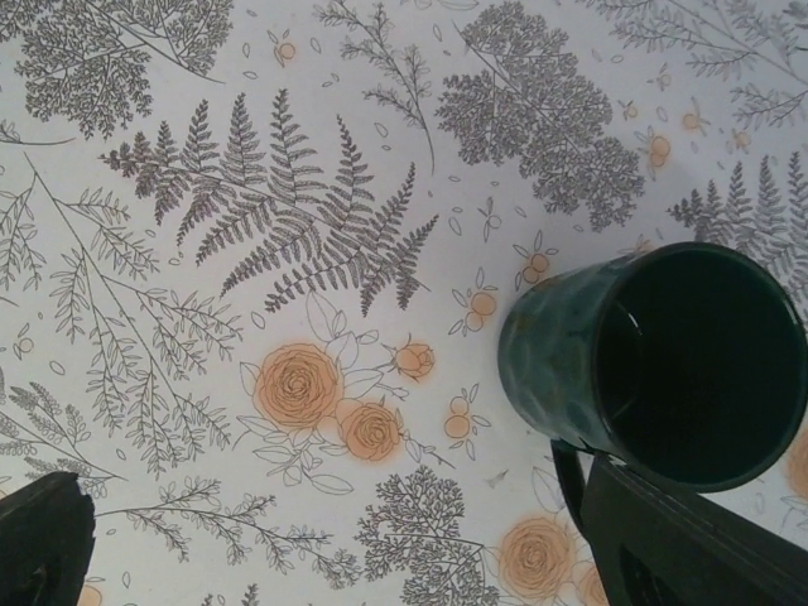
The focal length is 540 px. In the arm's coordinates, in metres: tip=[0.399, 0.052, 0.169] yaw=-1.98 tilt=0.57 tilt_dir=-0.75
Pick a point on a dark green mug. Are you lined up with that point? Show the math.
Dark green mug: pixel (657, 366)
Spot straight below the gripper: (282, 411)
Gap right in the image ≈ 0.181 m
Gap up in the image ≈ 0.018 m
Image right, in the arm's axes = (cos(yaw), sin(yaw)) = (cos(-1.98), sin(-1.98)) = (-0.398, -0.917)
Image up, in the arm's axes = (-sin(yaw), cos(yaw)) = (0.917, -0.398)
Move = gap right · image right + gap up · image up = 0.181 · (-0.398, -0.917) + 0.018 · (0.917, -0.398) = (-0.056, -0.173) m
New position = tip + move = (0.399, 0.052) + (-0.056, -0.173) = (0.343, -0.121) m
Length of the move = √((-0.056)² + (-0.173)²) = 0.182 m
Lined up (within 0.02 m)? 0.182 ≥ 0.02, so no
